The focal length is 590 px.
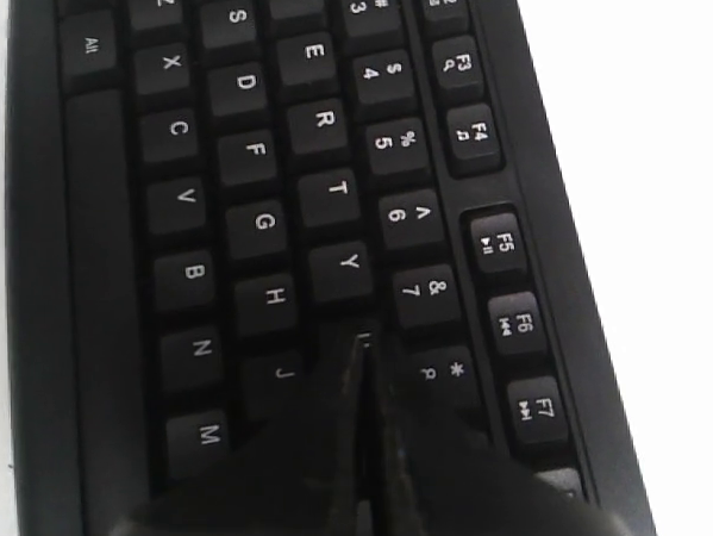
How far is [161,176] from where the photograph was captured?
0.497 ft

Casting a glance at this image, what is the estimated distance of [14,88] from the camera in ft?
0.537

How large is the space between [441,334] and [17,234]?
11.3 centimetres

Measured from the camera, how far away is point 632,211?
0.513ft

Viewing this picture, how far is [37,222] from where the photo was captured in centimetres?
15.5

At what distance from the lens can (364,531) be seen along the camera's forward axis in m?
0.129

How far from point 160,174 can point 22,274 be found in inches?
1.73

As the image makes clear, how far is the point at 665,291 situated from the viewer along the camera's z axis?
152 mm

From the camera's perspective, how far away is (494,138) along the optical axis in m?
0.144

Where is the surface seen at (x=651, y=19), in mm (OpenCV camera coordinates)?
(84, -71, 165)

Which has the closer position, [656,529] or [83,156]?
[656,529]

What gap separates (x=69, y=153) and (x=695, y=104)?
16.9 cm

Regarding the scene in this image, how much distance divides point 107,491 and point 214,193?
0.243 ft

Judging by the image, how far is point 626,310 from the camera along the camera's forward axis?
0.152 meters

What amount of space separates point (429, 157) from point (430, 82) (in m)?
0.021

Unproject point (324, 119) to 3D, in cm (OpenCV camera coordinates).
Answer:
(-0.8, -3.8, 14.9)

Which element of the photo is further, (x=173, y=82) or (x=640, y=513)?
(x=173, y=82)

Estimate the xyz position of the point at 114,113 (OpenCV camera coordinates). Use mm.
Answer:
(-64, -41, 155)

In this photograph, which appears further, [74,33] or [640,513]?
[74,33]

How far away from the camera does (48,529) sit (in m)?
0.140

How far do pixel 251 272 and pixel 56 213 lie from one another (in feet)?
0.182
